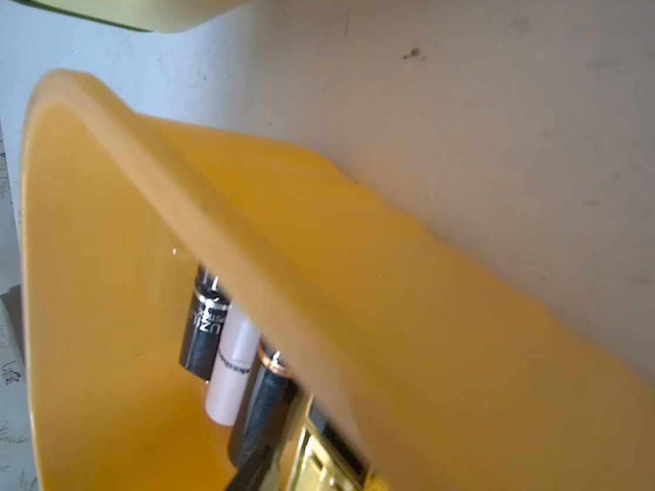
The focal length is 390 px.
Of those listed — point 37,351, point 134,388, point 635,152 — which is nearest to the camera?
point 635,152

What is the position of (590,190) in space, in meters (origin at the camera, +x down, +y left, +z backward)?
(-0.010, -0.050, -0.070)

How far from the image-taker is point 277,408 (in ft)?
0.394

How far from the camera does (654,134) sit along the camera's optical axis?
0.204 feet

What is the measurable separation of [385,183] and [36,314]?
0.367ft

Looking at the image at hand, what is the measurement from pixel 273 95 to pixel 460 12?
6.8 centimetres

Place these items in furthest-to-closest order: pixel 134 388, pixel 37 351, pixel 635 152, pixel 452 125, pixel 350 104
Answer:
pixel 134 388 > pixel 37 351 > pixel 350 104 > pixel 452 125 > pixel 635 152

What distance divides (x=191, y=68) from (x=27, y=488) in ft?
2.217

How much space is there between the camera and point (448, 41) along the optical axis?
0.281ft

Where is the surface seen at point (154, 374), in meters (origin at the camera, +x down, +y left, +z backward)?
(0.048, 0.068, -0.165)

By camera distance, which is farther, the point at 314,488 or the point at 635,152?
the point at 314,488

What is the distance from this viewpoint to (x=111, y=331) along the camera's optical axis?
0.146 metres

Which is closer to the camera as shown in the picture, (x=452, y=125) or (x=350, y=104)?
(x=452, y=125)

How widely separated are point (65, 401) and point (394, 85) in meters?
0.150

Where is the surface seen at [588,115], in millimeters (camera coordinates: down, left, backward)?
(-22, -48, -69)

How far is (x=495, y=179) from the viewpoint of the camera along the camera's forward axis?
0.083m

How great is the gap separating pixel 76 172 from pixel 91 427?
0.323 feet

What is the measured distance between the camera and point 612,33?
6.5cm

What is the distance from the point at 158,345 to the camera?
161mm

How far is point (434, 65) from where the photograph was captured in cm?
8.9

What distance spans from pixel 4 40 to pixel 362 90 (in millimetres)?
475

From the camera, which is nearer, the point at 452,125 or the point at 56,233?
the point at 452,125

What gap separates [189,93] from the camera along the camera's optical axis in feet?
0.569
